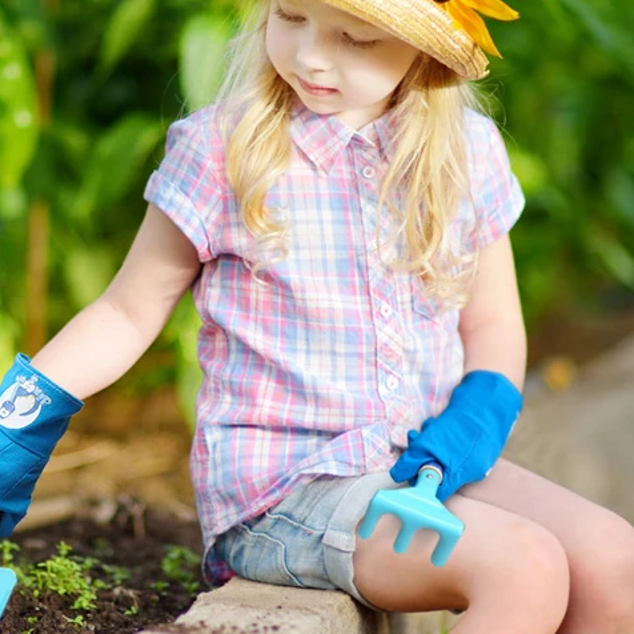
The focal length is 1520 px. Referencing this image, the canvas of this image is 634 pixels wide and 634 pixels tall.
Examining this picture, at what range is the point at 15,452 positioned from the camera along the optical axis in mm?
1853

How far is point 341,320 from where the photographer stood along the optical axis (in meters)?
2.02

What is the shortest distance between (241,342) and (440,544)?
426mm

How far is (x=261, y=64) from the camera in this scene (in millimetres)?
2042

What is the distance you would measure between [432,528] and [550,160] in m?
2.23

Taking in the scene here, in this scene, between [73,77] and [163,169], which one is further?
[73,77]

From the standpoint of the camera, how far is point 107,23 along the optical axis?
302 centimetres

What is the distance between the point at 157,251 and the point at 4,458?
1.22ft

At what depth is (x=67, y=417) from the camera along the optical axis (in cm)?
191

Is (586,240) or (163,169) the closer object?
(163,169)

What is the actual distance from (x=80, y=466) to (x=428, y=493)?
1.27 m

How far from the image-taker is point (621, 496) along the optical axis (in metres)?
3.32

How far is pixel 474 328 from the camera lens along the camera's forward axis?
7.12 ft

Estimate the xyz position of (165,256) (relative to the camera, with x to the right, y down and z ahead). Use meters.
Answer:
(-0.20, -0.08, 2.06)

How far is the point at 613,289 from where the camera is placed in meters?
4.60

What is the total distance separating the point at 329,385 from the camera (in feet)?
6.61

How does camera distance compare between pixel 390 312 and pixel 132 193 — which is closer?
pixel 390 312

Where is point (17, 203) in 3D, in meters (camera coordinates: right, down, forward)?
(-0.52, -0.20, 2.67)

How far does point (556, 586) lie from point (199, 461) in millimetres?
521

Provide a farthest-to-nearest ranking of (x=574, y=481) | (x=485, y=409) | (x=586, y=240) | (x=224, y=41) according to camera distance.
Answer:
(x=586, y=240)
(x=574, y=481)
(x=224, y=41)
(x=485, y=409)

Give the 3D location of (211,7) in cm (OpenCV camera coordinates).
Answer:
(-18, -53, 264)

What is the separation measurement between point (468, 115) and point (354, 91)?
0.26 meters

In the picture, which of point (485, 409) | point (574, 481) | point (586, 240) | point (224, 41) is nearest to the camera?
point (485, 409)
